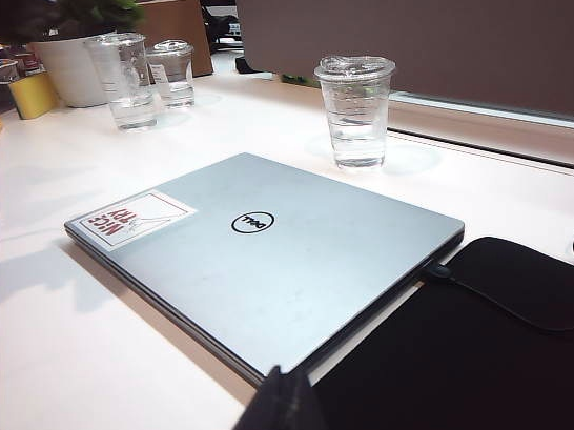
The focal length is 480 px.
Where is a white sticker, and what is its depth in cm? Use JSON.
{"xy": [120, 223], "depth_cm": 46.7}
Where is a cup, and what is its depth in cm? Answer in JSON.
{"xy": [353, 81], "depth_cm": 52.5}
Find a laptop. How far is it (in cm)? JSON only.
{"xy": [267, 257], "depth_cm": 39.4}
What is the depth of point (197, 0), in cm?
110.7
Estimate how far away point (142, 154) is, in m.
0.699
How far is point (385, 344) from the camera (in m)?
0.310
